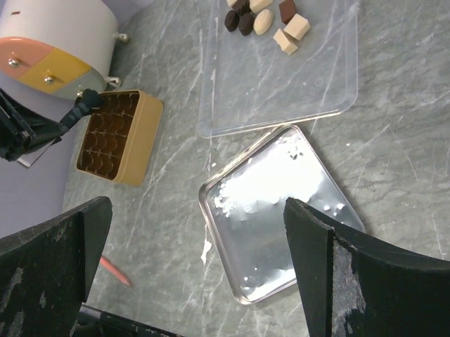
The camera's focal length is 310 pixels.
If we only count the gripper's forward direction, how far is the metal tray at [276, 171] from the fingertips?
Options: 18 centimetres | 37 centimetres
18 centimetres
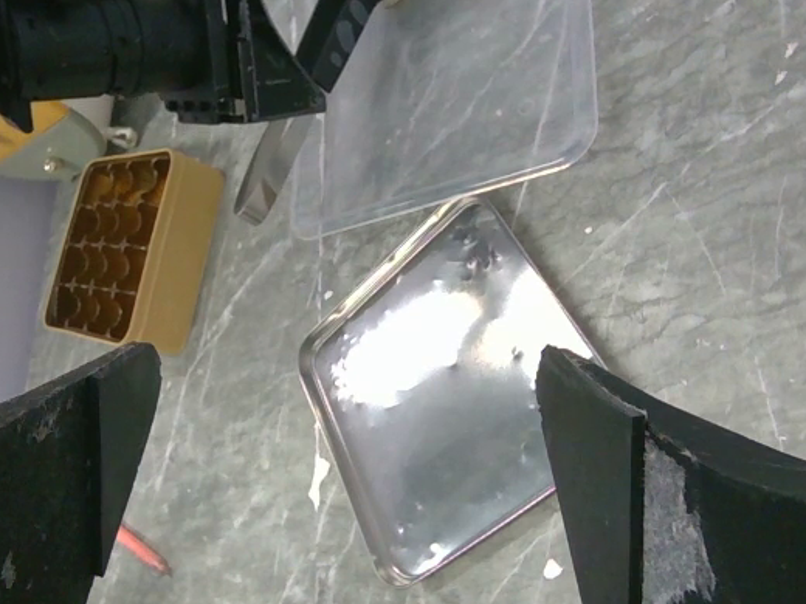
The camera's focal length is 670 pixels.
If we only count the gripper's forward direction, how far is the metal tray at [420, 355] from the fingertips?
Options: 5 centimetres | 16 centimetres | 9 centimetres
16 centimetres
